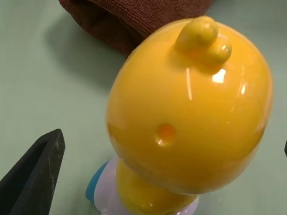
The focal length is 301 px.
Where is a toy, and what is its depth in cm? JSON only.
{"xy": [189, 114], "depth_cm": 7.4}
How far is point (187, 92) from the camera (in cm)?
7.3
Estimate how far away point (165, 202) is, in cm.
12.6
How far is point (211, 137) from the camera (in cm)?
7.5
